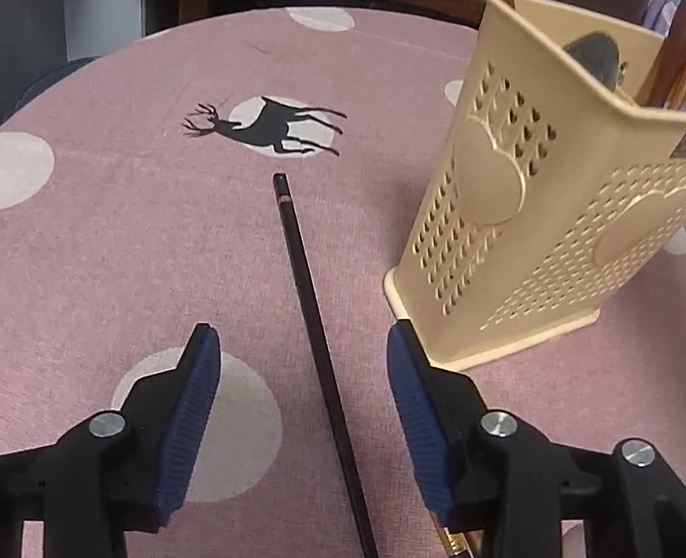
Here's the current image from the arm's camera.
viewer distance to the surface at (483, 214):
16 centimeters
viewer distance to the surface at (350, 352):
22 centimeters
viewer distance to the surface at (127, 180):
25 centimeters
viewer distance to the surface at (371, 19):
45 centimeters
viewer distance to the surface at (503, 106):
14 centimeters
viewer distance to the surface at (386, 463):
19 centimeters
